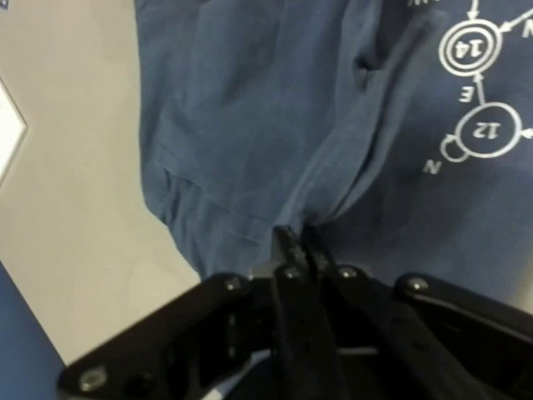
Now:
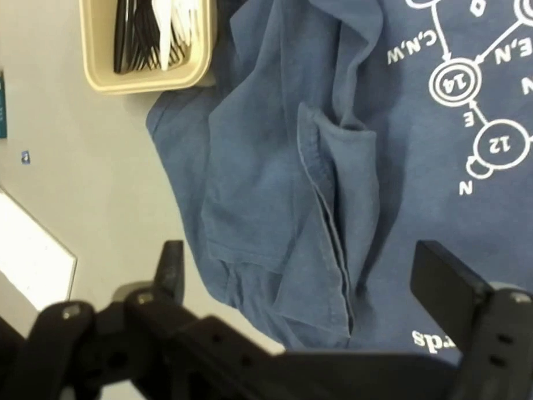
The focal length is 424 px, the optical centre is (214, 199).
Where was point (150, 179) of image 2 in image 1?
[121, 63]
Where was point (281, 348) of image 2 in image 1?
[196, 276]
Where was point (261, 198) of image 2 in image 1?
[225, 117]
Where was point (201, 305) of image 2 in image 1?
[133, 211]
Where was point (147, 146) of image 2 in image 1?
[130, 25]
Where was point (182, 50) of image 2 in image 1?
out of view
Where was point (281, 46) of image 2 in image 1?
out of view
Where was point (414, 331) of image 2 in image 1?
hidden
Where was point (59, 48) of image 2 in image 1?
out of view
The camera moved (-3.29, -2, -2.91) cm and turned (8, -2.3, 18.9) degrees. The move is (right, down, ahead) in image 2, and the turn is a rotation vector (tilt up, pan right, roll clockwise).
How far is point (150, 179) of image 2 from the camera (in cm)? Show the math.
Match in image 1: (121, 63)
Lens distortion: small
Without the rotation = (121, 63) rotated by (-8, 2.3, -18.9) degrees = (113, 159)
Shift in x = 113 - 150 = -37 px
Pixels from centre = 113 - 214 = -101 px
Depth = (focal length · move right - pixels from centre · move ahead) / shift = (424 · (-3.29) - (-101) · (-2.91)) / (-37) = (-1394.96 - 293.91) / (-37) = -1688.87 / (-37) = 45.6 cm
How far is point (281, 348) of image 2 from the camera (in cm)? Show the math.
Match in image 1: (196, 276)
Lens distortion: small
Without the rotation = (196, 276) rotated by (-8, 2.3, -18.9) degrees = (249, 337)
Shift in x = 249 - 281 = -32 px
Pixels from centre = 249 - 214 = 35 px
Depth = (focal length · move right - pixels from centre · move ahead) / shift = (424 · (-3.29) - 35 · (-2.91)) / (-32) = (-1394.96 - (-101.85)) / (-32) = -1293.11 / (-32) = 40.4 cm
